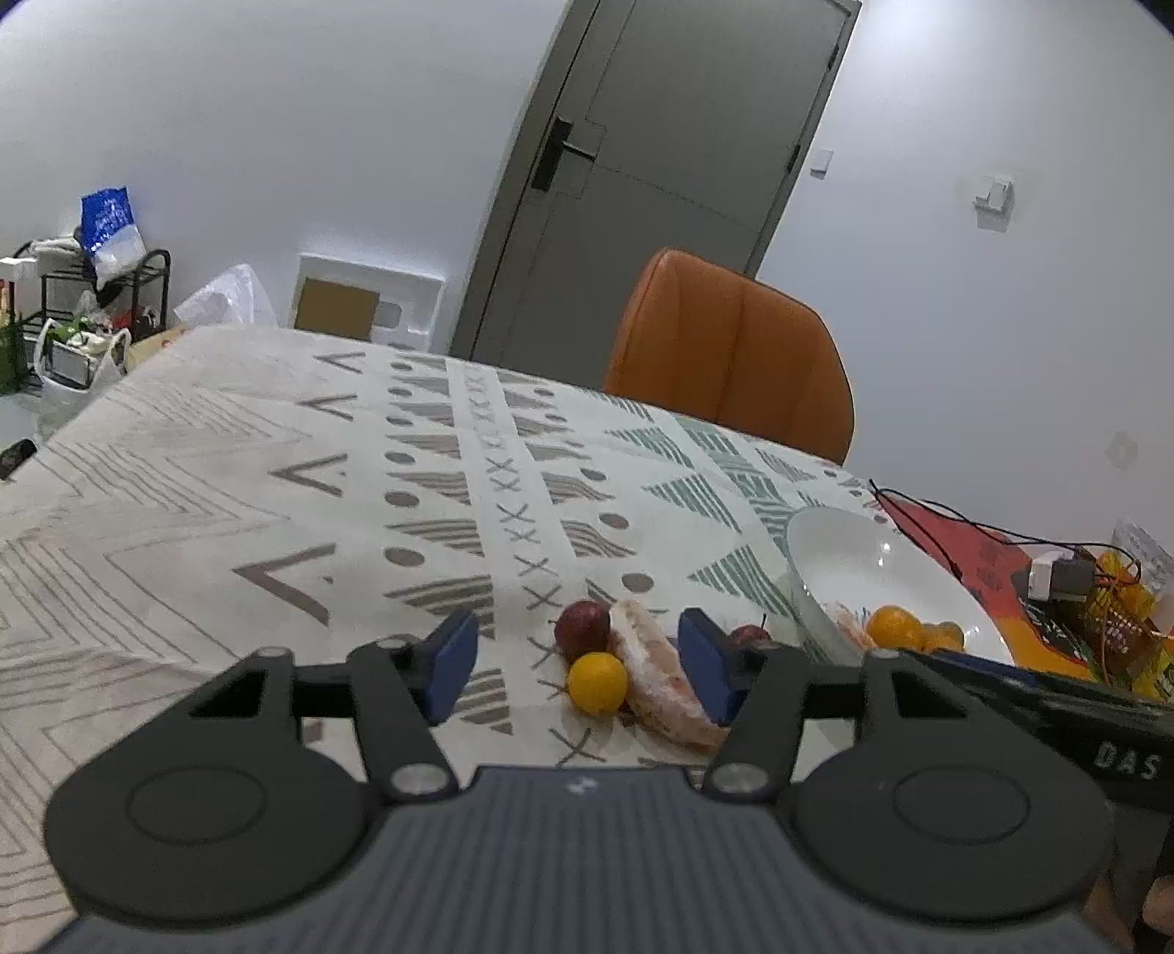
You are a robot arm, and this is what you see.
which way does the dark red fruit near [585, 624] need to move to get to the patterned cloth near [315, 494]? left or right?
left
In relation to the white bowl near [845, 558], is the small yellow citrus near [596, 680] right or left in the image?
left
At a 4 cm opening, is the small yellow citrus narrow enough for the gripper fingers? (Y/N)
Y
hey, quick one: if someone slid the patterned cloth near [315, 494] over to the white bowl near [845, 558], would it be getting closer to the camera or farther from it?
farther
hey, quick one: if someone slid the white bowl near [845, 558] over to the small yellow citrus, would it be getting closer to the camera or farther from it?
closer
To head to the patterned cloth near [315, 494], should the small yellow citrus move down or up in the image?
up
